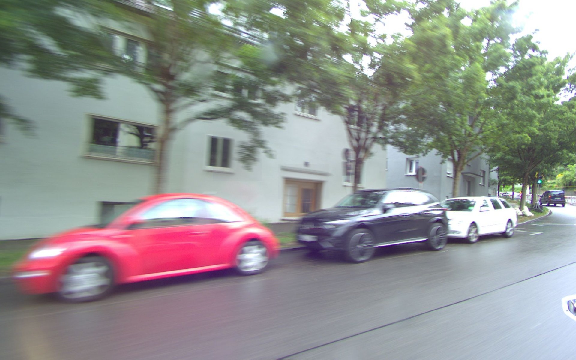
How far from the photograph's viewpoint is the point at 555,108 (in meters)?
17.4

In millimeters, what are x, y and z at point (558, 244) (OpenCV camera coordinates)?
(7625, 1702, 8405)

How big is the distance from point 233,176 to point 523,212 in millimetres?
19952

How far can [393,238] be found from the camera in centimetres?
718

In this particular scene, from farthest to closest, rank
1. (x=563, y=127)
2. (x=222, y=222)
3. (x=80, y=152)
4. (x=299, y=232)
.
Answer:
(x=563, y=127) → (x=80, y=152) → (x=299, y=232) → (x=222, y=222)

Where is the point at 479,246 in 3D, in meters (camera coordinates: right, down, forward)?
(6.12, 2.00, 9.56)

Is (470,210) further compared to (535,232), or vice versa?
(535,232)

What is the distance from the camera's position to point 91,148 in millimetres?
9692

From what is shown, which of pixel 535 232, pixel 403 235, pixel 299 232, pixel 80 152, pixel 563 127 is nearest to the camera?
pixel 299 232

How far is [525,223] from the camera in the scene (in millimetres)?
15248

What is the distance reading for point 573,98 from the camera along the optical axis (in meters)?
18.0

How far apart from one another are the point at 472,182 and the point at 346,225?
883 inches

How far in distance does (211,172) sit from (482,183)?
79.9ft

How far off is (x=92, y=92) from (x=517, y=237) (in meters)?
13.8

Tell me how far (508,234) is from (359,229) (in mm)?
7622

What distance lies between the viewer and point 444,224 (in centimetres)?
819

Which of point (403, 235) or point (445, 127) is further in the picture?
point (445, 127)

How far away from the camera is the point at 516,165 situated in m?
19.9

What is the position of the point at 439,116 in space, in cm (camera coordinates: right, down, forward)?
(571, -241, 1134)

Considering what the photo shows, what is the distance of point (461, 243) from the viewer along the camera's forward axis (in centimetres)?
901

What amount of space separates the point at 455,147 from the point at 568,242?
666 cm

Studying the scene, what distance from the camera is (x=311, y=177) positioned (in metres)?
14.5

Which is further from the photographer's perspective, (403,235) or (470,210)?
(470,210)
